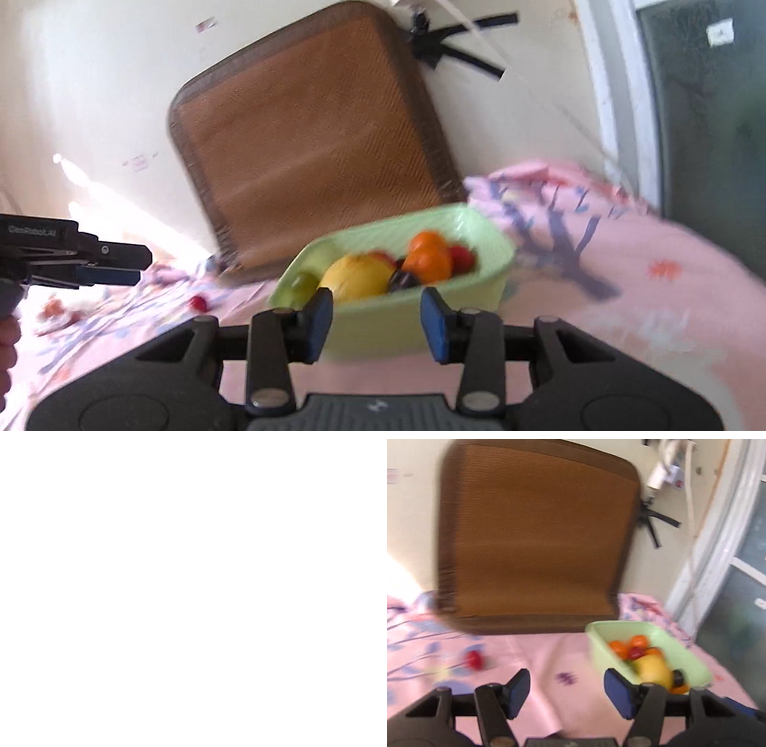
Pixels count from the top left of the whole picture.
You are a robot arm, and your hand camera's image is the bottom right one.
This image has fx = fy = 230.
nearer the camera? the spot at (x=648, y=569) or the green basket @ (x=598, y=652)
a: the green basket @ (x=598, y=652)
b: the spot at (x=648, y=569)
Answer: a
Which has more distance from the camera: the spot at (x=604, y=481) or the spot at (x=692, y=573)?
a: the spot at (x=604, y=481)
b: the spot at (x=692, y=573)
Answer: b
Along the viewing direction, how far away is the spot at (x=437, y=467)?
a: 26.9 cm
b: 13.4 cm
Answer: a
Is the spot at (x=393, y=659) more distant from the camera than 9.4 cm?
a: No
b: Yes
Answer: b
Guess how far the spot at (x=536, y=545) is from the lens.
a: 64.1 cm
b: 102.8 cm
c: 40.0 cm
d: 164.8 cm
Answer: c
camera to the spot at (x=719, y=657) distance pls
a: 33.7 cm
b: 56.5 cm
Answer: b
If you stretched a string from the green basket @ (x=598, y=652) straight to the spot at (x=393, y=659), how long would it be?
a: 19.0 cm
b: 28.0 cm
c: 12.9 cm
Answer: b
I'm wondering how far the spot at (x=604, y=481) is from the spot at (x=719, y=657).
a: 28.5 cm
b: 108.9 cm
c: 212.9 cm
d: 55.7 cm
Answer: d
